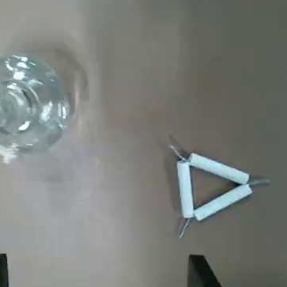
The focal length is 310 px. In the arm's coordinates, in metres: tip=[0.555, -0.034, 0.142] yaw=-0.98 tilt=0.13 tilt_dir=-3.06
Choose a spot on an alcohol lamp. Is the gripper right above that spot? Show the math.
Alcohol lamp: at (20, 115)
Going straight down, the gripper lands at: (119, 177)
Gap right in the picture ≈ -0.067 m
Gap up in the picture ≈ 0.065 m
Picture right, in the arm's axes = (cos(yaw), sin(yaw)) = (cos(-0.98), sin(-0.98)) = (0.557, -0.830)
Picture up, in the arm's axes = (-sin(yaw), cos(yaw)) = (0.830, 0.557)
Move = gap right · picture right + gap up · picture up = -0.067 · (0.557, -0.830) + 0.065 · (0.830, 0.557) = (0.017, 0.092) m
Target = tip + move = (0.555, -0.034) + (0.017, 0.092) = (0.572, 0.058) m
Distance to move = √(0.017² + 0.092²) = 0.094 m
Lined up (within 0.02 m)? 0.094 ≥ 0.02, so no
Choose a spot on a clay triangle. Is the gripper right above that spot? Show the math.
Clay triangle: at (213, 189)
Going straight down, the gripper lands at: (119, 177)
Gap right in the picture ≈ 0.089 m
Gap up in the picture ≈ -0.011 m
Picture right, in the arm's axes = (cos(yaw), sin(yaw)) = (cos(-0.98), sin(-0.98)) = (0.557, -0.830)
Picture up, in the arm's axes = (-sin(yaw), cos(yaw)) = (0.830, 0.557)
Move = gap right · picture right + gap up · picture up = 0.089 · (0.557, -0.830) + (-0.011) · (0.830, 0.557) = (0.040, -0.080) m
Target = tip + move = (0.555, -0.034) + (0.040, -0.080) = (0.595, -0.114) m
Distance to move = √(0.040² + (-0.080)²) = 0.089 m
Lined up (within 0.02 m)? 0.089 ≥ 0.02, so no
